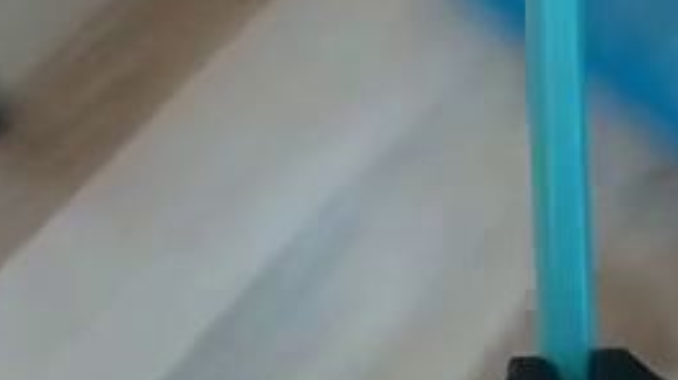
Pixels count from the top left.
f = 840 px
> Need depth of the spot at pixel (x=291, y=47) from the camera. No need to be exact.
21 centimeters
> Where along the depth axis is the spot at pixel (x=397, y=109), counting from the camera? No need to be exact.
20 centimeters
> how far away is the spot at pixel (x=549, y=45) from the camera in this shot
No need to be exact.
10 centimeters
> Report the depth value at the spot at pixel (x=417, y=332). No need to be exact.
19 centimeters
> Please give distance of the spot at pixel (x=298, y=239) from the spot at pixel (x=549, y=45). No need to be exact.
11 centimeters
